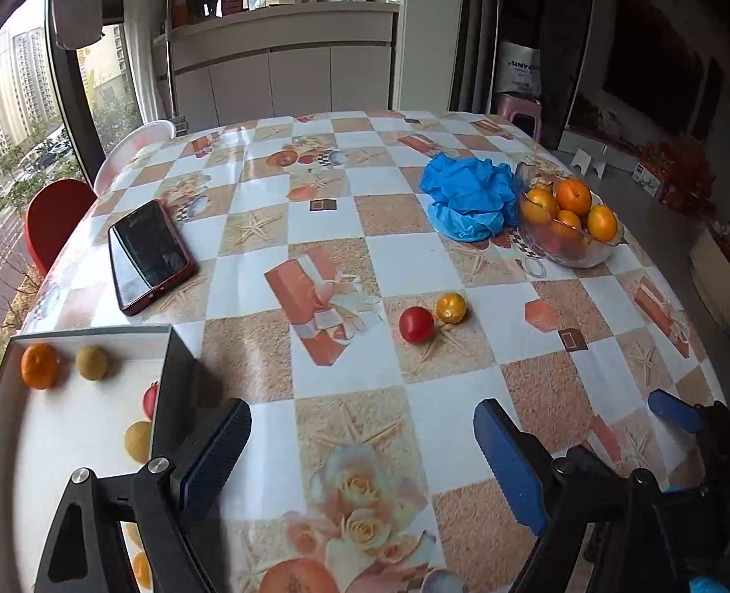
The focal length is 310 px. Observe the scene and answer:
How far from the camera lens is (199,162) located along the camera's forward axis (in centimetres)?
36.7

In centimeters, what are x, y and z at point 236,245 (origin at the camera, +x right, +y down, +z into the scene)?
(-11.1, -4.5, 24.7)

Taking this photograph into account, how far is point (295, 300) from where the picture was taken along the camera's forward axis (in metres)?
0.21

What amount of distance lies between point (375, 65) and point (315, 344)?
1.52 metres

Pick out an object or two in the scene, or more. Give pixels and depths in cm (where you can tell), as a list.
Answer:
- yellow fruit [450, 308]: 19.2 cm
- red fruit [416, 324]: 18.1 cm
- brownish fruit [92, 363]
- table [399, 255]: 24.3 cm
- glass bowl [584, 255]

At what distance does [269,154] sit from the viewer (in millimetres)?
368

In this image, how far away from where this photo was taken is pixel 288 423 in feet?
0.51

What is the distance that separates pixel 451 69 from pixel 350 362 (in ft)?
5.02

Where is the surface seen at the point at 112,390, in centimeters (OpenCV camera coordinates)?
(-17.4, 6.1, 15.2)

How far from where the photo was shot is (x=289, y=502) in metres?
0.13

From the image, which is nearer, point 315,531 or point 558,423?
point 315,531

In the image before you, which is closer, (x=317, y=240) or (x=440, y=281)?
(x=440, y=281)

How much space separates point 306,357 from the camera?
18.2cm

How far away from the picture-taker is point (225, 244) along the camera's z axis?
24.9cm

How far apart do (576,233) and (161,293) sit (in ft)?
1.10

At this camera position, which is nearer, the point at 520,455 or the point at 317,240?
the point at 520,455

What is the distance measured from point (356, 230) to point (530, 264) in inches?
6.20

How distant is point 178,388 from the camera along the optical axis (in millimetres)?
150
